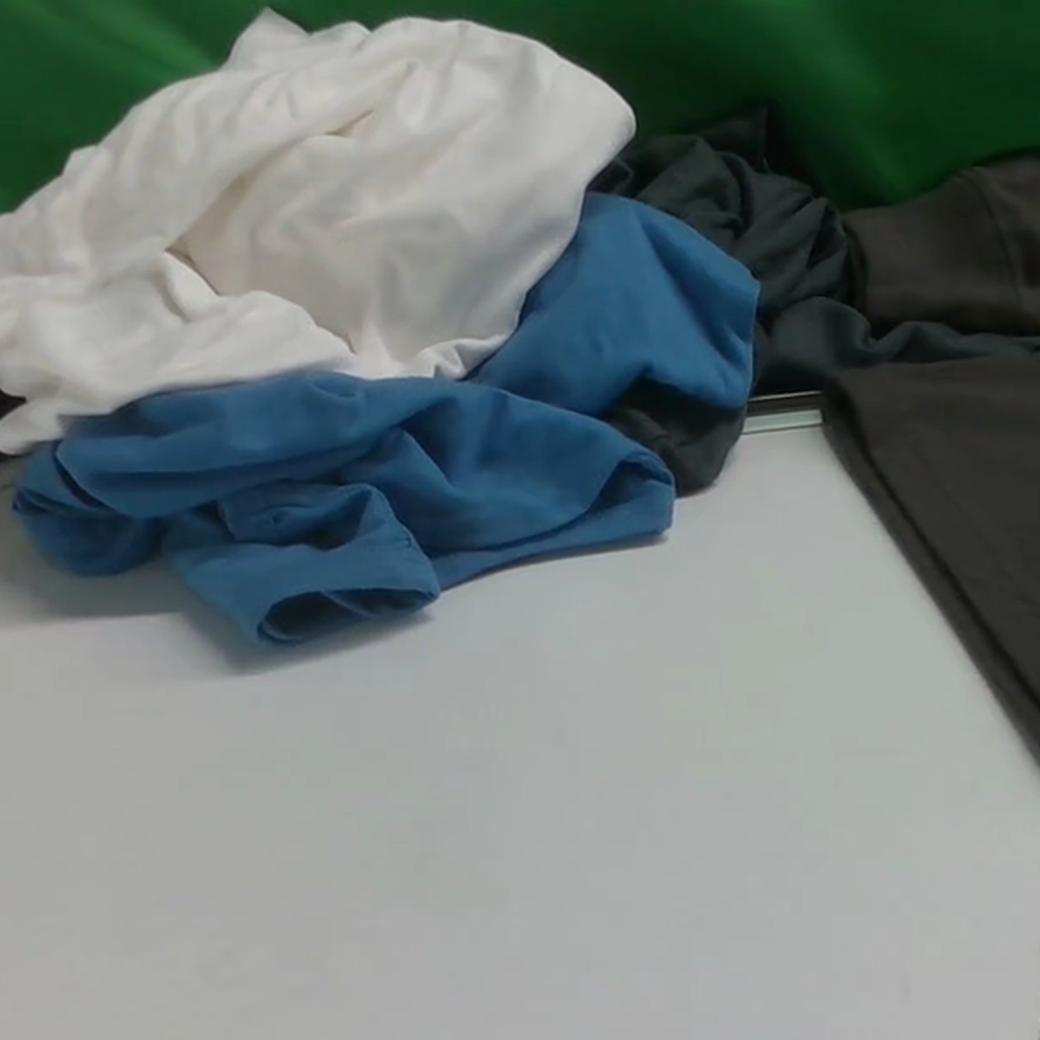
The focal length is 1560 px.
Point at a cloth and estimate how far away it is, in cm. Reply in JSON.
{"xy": [330, 491], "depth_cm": 46.0}
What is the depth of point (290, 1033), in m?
0.32
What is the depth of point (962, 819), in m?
0.36
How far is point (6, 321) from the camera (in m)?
0.49
